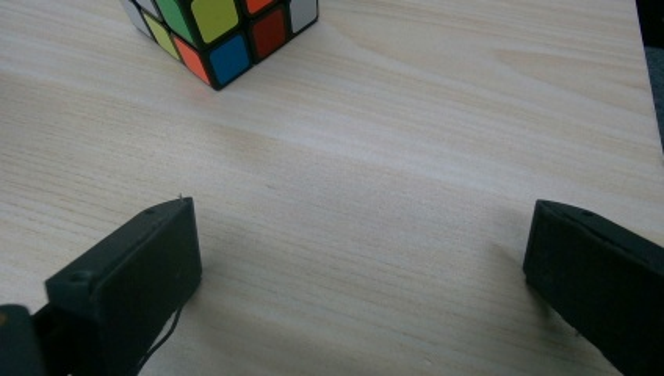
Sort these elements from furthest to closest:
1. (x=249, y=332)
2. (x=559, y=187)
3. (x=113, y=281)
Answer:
(x=559, y=187)
(x=249, y=332)
(x=113, y=281)

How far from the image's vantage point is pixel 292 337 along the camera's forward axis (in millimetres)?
91

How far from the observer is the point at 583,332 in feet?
0.227

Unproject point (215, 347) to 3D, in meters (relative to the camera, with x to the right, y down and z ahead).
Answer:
(-0.031, 0.042, 0.089)

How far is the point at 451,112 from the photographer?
125 millimetres

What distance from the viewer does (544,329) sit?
0.092 meters

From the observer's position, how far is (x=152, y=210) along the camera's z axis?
75 mm

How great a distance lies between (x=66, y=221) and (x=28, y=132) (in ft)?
0.139

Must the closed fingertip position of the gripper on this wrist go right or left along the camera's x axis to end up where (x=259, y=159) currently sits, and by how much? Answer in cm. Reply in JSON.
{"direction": "left", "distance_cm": 3.3}

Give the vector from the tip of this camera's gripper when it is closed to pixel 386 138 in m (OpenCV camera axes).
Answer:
(0.010, -0.024, 0.007)

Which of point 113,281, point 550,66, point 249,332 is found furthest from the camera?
point 550,66

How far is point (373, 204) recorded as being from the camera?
0.108 m

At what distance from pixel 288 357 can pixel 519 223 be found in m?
0.079

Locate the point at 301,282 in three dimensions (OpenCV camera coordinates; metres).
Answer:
(-0.009, 0.027, 0.097)

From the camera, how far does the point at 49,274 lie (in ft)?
0.321

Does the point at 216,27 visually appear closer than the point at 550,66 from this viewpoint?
Yes

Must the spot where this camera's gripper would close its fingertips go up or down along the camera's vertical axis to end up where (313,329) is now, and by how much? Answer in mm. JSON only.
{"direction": "down", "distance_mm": 32}

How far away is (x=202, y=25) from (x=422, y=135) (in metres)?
0.081

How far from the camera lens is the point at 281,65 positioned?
136 millimetres

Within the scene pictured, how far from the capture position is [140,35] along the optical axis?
0.471ft

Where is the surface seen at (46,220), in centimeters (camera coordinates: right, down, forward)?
(-8.9, 1.0, 10.5)

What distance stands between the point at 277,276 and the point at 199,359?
0.094 ft

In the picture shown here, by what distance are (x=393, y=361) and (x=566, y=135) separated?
0.322 ft

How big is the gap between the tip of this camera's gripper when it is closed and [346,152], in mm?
19

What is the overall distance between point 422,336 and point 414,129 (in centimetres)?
6.8

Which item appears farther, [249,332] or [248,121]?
[248,121]

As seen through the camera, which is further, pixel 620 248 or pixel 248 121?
pixel 248 121
